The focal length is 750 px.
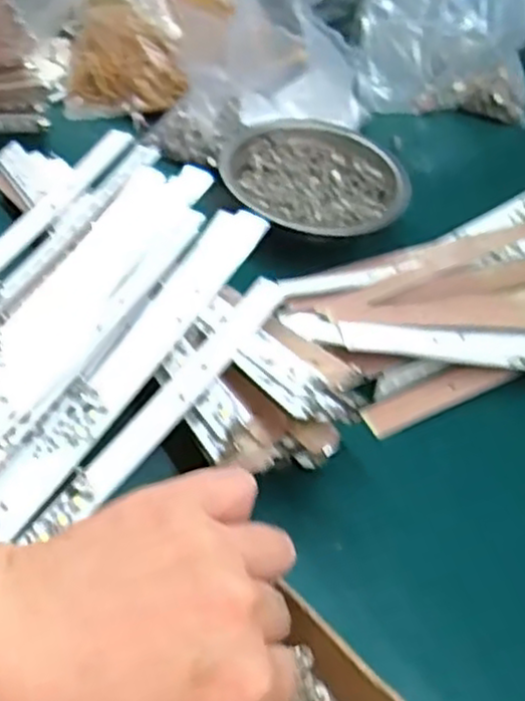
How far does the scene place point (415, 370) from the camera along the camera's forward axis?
430 millimetres

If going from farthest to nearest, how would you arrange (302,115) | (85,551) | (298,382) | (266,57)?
(266,57) → (302,115) → (298,382) → (85,551)

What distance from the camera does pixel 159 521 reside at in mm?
243

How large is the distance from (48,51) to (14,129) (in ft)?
0.514

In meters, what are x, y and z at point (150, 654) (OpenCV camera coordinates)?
(-0.033, 0.089, 0.219)

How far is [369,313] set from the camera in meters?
0.431

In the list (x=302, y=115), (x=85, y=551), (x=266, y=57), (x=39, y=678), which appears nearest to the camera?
(x=39, y=678)

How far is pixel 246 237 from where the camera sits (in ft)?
1.302

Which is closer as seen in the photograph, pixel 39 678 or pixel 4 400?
pixel 39 678

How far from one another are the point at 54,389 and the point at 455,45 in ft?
1.590

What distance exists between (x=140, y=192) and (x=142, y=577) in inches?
10.24

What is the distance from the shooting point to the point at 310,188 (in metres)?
0.524

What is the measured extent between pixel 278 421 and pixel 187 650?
144 mm

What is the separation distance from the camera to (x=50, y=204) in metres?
0.453

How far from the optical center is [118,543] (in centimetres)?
23.8

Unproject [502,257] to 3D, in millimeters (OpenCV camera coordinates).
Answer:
(153, -59, 482)

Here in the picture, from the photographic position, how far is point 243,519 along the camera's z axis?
0.880 feet

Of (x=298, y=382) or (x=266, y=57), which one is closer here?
(x=298, y=382)

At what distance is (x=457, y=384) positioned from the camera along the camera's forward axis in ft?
1.422

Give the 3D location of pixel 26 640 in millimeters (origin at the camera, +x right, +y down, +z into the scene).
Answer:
(-69, 85, 217)

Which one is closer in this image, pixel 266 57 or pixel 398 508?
pixel 398 508

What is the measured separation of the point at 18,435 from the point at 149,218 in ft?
0.474
